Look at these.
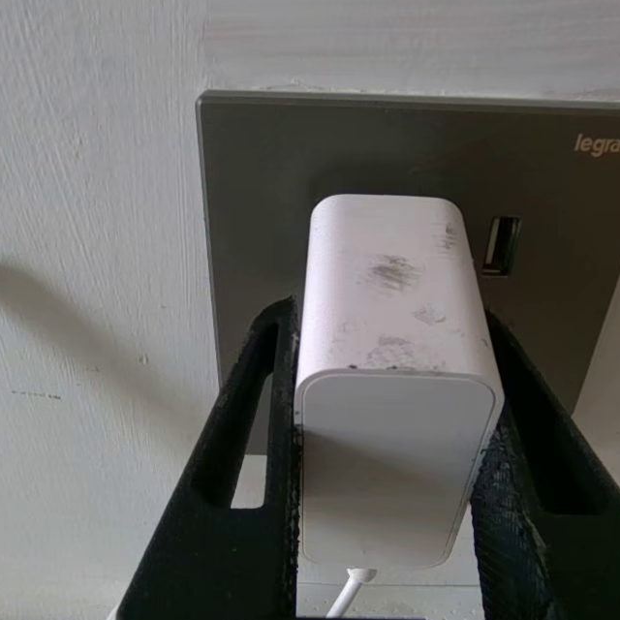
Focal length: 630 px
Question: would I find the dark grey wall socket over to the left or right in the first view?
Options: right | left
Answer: right

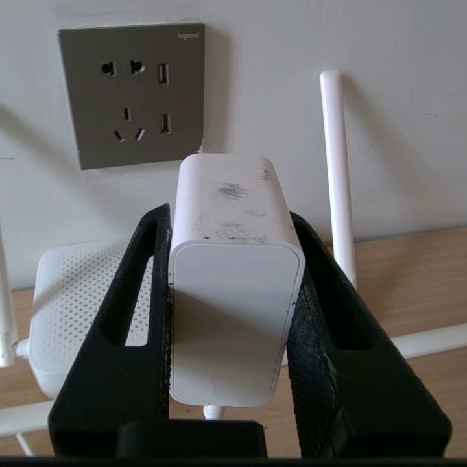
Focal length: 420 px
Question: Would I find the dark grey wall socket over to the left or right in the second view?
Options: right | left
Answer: left

